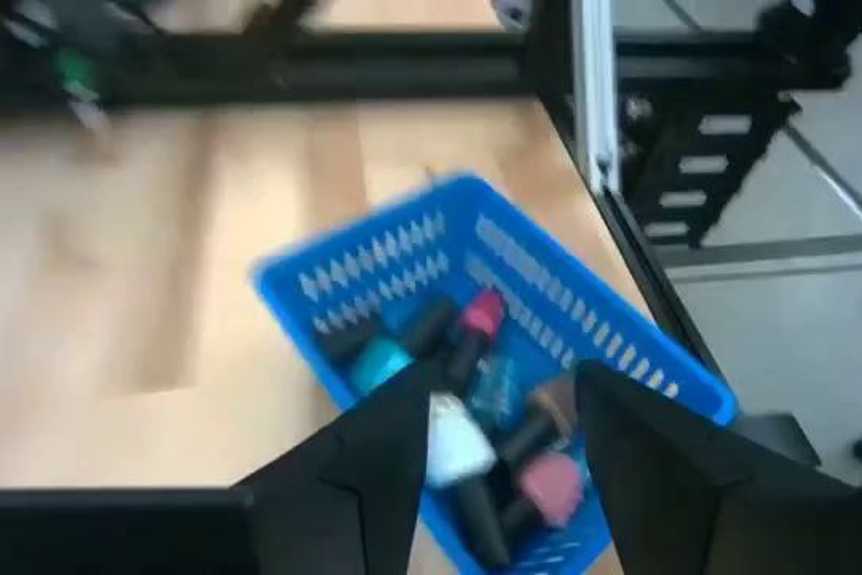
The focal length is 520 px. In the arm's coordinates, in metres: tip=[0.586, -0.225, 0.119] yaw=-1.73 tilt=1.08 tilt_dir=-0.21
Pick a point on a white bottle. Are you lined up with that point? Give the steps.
White bottle: pixel (458, 448)
Where the gripper would land if it went straight down: (467, 536)
Offset right in the picture: about -0.004 m
Offset up in the picture: about 0.028 m
Picture right, in the arm's axes = (cos(yaw), sin(yaw)) = (cos(-1.73), sin(-1.73)) = (-0.159, -0.987)
Picture up, in the arm's axes = (-sin(yaw), cos(yaw)) = (0.987, -0.159)
Move = offset right * picture right + offset up * picture up = -0.004 * (-0.159, -0.987) + 0.028 * (0.987, -0.159) = (0.028, -0.001) m
Goal = tip + move = (0.586, -0.225) + (0.028, -0.001) = (0.614, -0.226) m
Distance to move = sqrt(0.028^2 + (-0.001)^2) = 0.028 m
Lined up (within 0.02 m)? 0.028 >= 0.02, so no
